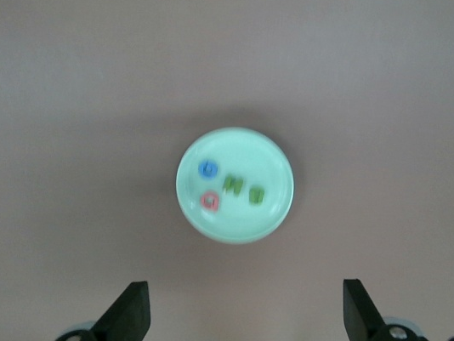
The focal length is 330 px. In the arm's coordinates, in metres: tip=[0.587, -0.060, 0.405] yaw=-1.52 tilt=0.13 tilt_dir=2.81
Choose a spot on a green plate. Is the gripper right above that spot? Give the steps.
Green plate: at (266, 161)
Going straight down, the gripper lands at: (270, 145)
Gap right in the image ~ -0.007 m
Gap up in the image ~ -0.028 m
Image right, in the arm's axes = (cos(yaw), sin(yaw)) = (cos(-1.52), sin(-1.52)) = (0.051, -0.999)
Image up, in the arm's axes = (-sin(yaw), cos(yaw)) = (0.999, 0.051)
Move = gap right * image right + gap up * image up = -0.007 * (0.051, -0.999) + (-0.028) * (0.999, 0.051) = (-0.028, 0.006) m
Target = tip + move = (0.587, -0.060) + (-0.028, 0.006) = (0.559, -0.054) m
Distance to move = sqrt((-0.028)**2 + 0.006**2) = 0.029 m
Lined up (within 0.02 m)? 0.029 >= 0.02, so no
